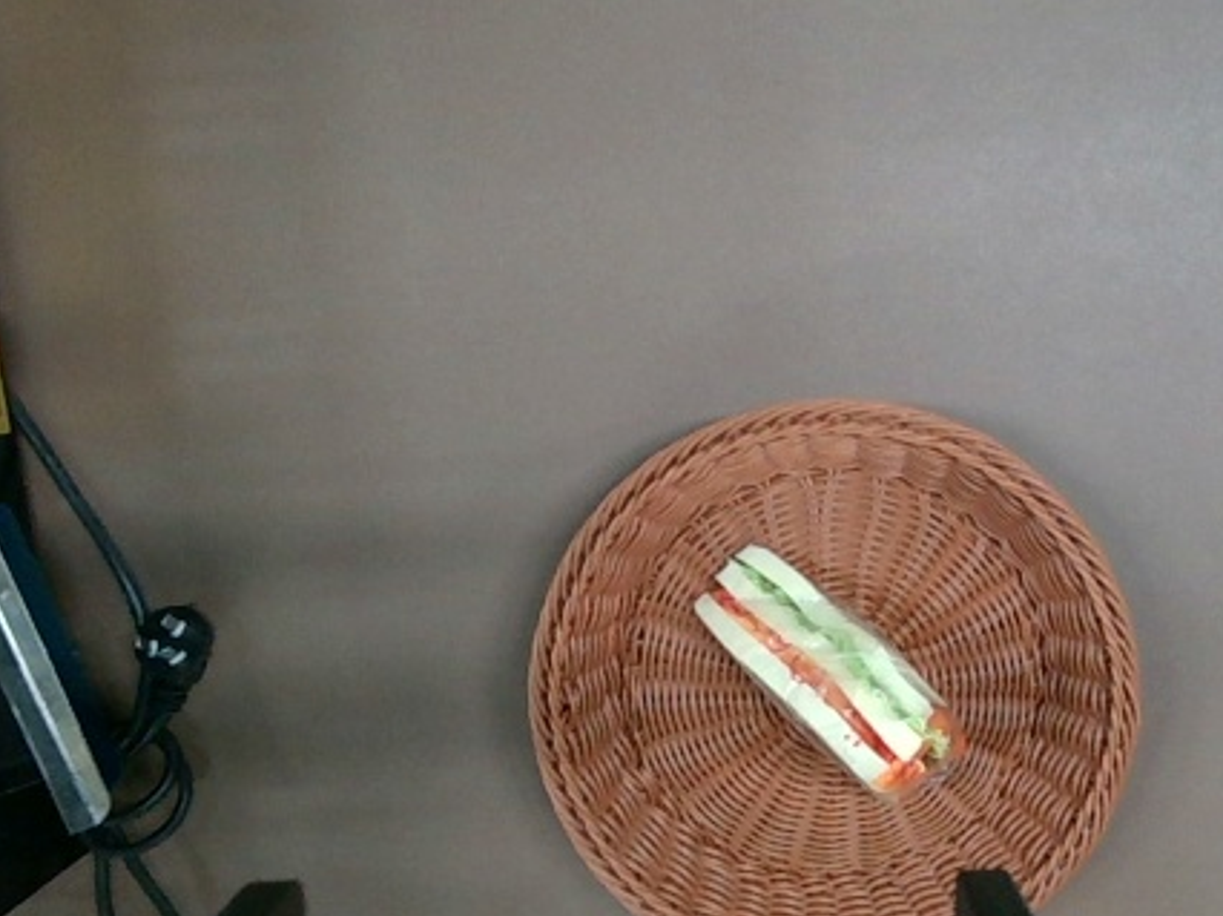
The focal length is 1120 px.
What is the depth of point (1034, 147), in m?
0.54
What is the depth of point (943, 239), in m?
0.55
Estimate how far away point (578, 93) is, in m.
0.54
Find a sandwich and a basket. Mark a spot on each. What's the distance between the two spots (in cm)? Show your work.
Sandwich: pixel (833, 667), depth ~ 48.7 cm
Basket: pixel (658, 762), depth ~ 58.6 cm
Gap across the image ~ 10.8 cm
Depth gap = 58.6 - 48.7 = 9.9 cm
Total distance = sqrt(gap across the image**2 + depth gap**2) = sqrt(10.8**2 + 9.9**2) = 14.7 cm
